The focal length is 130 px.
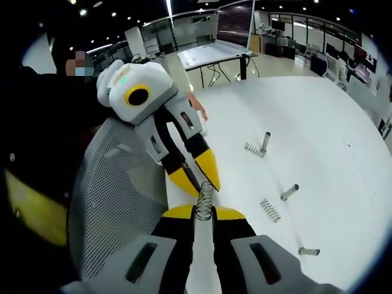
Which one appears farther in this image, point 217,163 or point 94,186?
point 217,163

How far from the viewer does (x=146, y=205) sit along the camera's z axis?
23.3cm

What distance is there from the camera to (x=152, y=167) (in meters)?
0.298

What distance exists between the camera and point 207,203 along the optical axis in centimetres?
12.3

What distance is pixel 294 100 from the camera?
382 mm

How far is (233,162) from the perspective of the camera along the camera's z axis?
0.283 m

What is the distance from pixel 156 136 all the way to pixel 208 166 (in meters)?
0.076

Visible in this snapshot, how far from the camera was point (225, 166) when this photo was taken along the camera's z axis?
0.281 metres

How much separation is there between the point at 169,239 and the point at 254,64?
3.735 m

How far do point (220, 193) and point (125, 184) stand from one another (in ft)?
0.619

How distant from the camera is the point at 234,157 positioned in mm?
291

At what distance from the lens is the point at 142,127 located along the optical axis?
162 mm

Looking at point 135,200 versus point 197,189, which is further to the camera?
point 135,200

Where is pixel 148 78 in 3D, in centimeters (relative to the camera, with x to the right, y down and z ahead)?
(-5.2, -7.0, 10.6)

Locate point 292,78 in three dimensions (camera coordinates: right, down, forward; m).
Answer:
(0.496, -0.384, 0.494)

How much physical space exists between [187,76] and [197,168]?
2991mm

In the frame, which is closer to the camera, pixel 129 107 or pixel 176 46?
pixel 129 107
